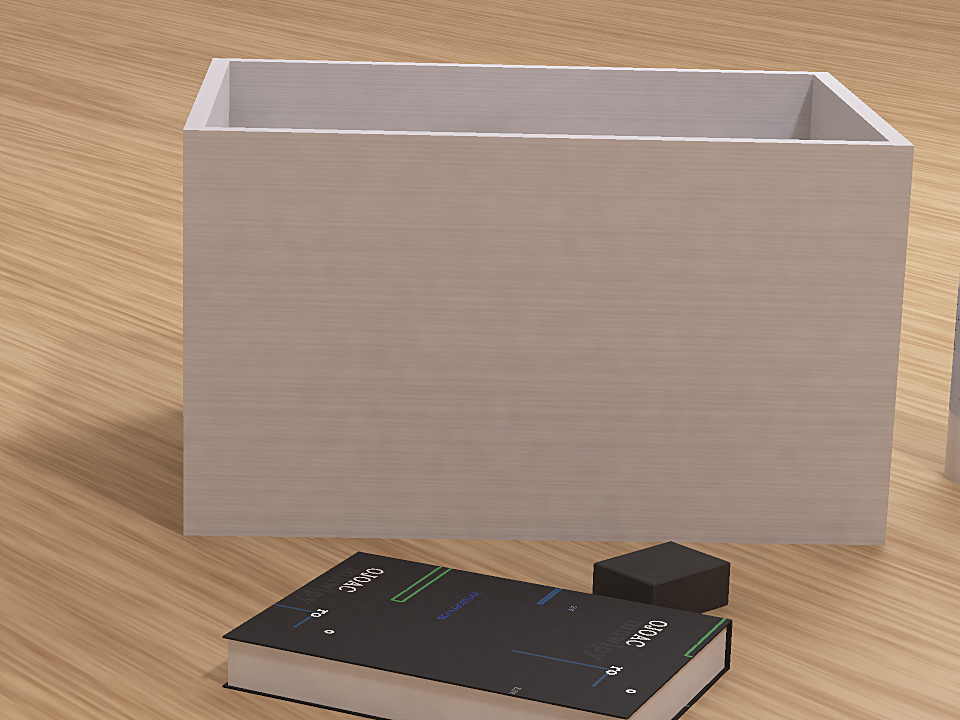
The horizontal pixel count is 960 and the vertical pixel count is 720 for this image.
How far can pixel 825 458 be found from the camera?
4.511 feet

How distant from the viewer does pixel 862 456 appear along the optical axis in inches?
54.16

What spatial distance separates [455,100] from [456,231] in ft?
0.82

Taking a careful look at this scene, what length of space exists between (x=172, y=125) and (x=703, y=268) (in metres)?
1.36

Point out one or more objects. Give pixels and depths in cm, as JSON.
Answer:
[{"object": "block", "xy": [665, 578], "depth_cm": 125.7}]

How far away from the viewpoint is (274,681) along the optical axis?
1.16 meters

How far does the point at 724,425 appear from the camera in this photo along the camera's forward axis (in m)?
1.37

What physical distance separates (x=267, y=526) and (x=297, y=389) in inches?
3.08

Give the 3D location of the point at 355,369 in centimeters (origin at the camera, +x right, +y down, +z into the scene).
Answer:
(-6.6, 0.5, 135.1)

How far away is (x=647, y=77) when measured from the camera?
5.150 ft

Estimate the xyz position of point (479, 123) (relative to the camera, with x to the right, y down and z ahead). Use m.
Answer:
(0.000, -0.146, 1.573)

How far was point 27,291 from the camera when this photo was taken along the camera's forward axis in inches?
74.82

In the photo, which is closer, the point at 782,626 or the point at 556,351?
the point at 782,626

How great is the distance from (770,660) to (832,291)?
228mm

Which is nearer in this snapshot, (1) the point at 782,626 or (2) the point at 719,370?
(1) the point at 782,626

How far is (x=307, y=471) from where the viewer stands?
1365 millimetres

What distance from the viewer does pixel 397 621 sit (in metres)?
1.18

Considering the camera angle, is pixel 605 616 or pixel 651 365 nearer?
pixel 605 616
